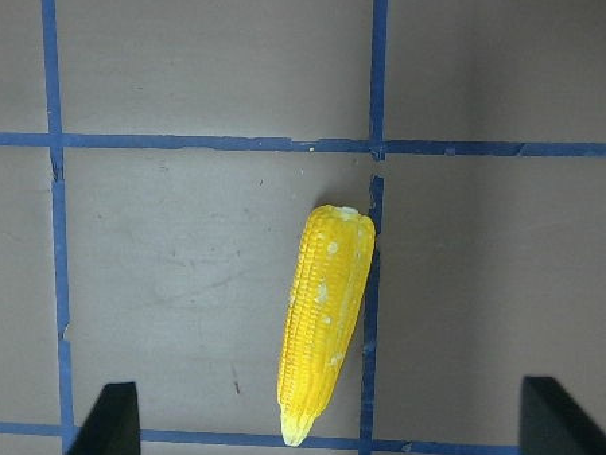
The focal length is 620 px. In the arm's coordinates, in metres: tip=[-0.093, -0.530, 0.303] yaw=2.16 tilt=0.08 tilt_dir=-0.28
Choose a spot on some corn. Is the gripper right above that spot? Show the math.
Corn: at (335, 248)
Going straight down, the gripper lands at: (316, 182)
Offset right in the picture ≈ 0.012 m
Offset up in the picture ≈ -0.037 m
Picture right, in the arm's axes = (cos(yaw), sin(yaw)) = (cos(2.16), sin(2.16)) = (-0.556, 0.831)
Picture up, in the arm's axes = (-sin(yaw), cos(yaw)) = (-0.831, -0.556)
Move = offset right × picture right + offset up × picture up = 0.012 × (-0.556, 0.831) + (-0.037) × (-0.831, -0.556) = (0.024, 0.031) m
Goal = tip + move = (-0.093, -0.530) + (0.024, 0.031) = (-0.069, -0.499) m
Length of the move = √(0.024² + 0.031²) = 0.039 m
Lined up (within 0.02 m)? 0.039 ≥ 0.02, so no
